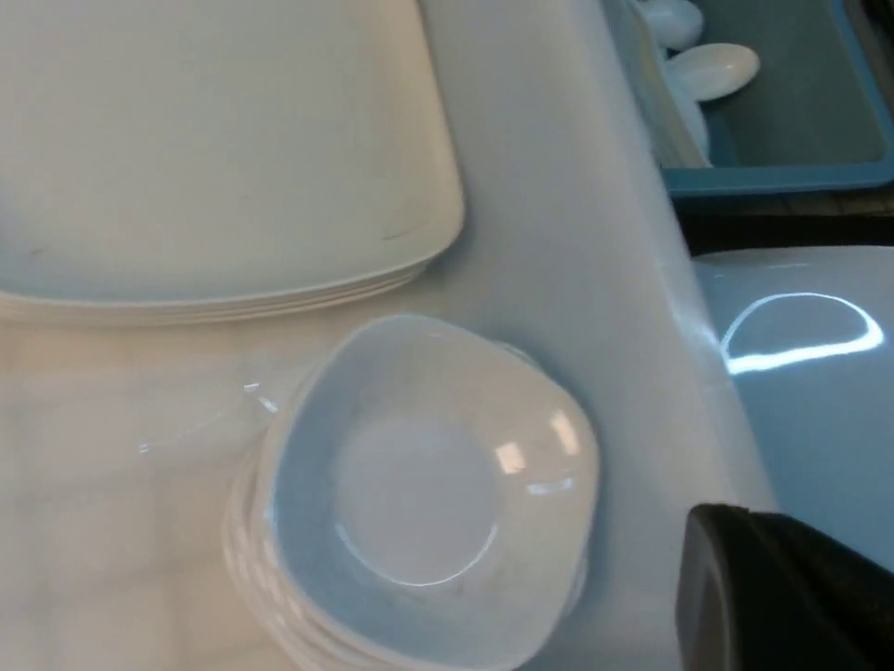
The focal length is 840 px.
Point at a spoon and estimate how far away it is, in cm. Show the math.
Pixel: (714, 68)
Opposite edges: (707, 44), (724, 95)
Size in pixels = sqrt((724 - 707)**2 + (95 - 44)**2) = 54 px
Real size ~ 3.8 cm
Distance from the camera = focal length * real size / size in pixels = 840 * 3.8 / 54 = 59.1 cm
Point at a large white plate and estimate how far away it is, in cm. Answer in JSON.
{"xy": [181, 155], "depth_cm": 38.4}
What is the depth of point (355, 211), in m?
0.399
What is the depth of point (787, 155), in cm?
54.3
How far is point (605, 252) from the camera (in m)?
0.339
